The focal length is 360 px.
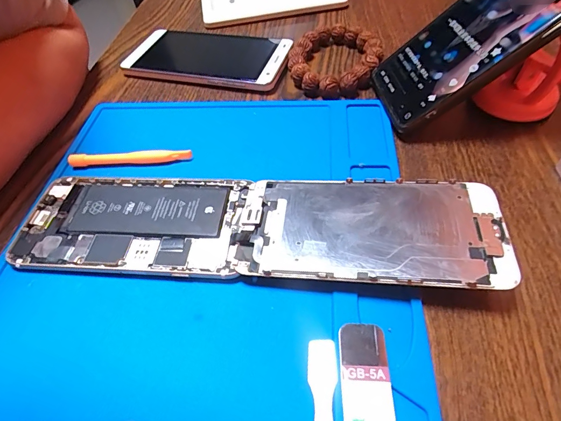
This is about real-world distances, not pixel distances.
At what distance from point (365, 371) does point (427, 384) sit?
0.03 meters

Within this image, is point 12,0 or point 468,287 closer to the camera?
point 468,287

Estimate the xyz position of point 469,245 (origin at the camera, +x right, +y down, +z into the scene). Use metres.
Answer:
(0.090, 0.017, 0.172)

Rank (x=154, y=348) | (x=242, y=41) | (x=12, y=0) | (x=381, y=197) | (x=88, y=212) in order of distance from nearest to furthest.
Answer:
(x=154, y=348) → (x=381, y=197) → (x=88, y=212) → (x=12, y=0) → (x=242, y=41)

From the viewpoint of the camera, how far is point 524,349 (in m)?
0.16

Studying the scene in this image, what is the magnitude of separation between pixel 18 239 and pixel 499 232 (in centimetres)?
26.1

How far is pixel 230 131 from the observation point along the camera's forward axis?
290 mm

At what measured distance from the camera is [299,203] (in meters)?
0.20

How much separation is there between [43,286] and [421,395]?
19.5cm

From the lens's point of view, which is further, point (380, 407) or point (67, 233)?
point (67, 233)

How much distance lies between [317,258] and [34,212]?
0.18 metres

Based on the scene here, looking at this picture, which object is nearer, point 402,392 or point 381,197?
point 402,392

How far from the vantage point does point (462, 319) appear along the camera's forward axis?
169mm

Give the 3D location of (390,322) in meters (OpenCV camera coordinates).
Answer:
(0.051, 0.052, 0.168)

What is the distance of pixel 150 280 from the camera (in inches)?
7.51

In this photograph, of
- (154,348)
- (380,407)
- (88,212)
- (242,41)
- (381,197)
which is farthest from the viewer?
(242,41)

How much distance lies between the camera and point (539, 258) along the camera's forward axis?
0.608ft

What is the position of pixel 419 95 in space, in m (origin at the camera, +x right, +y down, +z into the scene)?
(0.093, -0.077, 0.241)

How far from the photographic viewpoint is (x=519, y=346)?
160 millimetres

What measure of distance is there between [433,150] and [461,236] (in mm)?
81

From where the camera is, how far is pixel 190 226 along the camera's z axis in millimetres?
206

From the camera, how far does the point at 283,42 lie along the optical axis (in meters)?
0.32

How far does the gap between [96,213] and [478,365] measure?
21.7 centimetres
